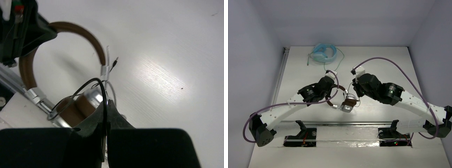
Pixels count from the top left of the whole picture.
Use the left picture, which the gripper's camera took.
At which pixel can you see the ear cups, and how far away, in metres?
(75, 107), 0.238 metres

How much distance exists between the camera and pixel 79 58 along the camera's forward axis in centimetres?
40.9

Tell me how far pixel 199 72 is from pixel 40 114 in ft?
1.582

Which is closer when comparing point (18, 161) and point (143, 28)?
point (18, 161)

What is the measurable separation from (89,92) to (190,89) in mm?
312

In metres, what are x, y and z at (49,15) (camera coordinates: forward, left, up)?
(0.417, 0.194, 0.213)

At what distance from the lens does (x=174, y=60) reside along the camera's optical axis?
406 mm

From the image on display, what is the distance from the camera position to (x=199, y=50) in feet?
1.336

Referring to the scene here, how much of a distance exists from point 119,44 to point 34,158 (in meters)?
0.406

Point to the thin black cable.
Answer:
(91, 80)

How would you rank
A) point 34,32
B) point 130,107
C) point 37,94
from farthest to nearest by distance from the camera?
point 130,107
point 37,94
point 34,32

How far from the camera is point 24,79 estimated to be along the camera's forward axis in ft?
0.762

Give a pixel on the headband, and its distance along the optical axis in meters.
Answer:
[82,31], 0.229 meters

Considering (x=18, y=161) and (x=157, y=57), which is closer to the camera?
(x=18, y=161)

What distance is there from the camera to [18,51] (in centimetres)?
17.8

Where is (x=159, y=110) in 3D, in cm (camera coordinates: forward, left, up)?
(39.8, -13.4, -7.4)

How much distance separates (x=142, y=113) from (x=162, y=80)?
112mm

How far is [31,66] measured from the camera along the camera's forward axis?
23.7 cm

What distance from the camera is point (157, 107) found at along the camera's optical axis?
399 millimetres

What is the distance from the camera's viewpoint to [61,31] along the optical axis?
230mm
